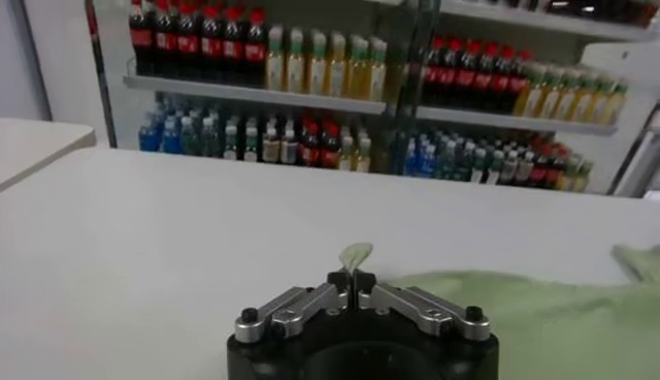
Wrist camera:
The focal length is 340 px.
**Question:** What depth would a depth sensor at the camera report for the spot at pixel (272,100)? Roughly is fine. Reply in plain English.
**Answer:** About 1.17 metres.

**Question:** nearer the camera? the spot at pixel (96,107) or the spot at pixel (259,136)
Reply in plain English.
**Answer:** the spot at pixel (259,136)

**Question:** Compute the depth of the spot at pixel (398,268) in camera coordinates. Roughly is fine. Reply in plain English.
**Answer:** Maybe 0.32 metres.

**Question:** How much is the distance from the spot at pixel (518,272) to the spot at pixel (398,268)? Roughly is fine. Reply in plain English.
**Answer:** About 0.13 metres, straight-line.

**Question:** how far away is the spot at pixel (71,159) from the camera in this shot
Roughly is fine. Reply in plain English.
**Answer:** 0.40 metres or so.

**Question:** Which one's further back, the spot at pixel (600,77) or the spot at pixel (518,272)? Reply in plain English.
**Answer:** The spot at pixel (600,77) is farther.

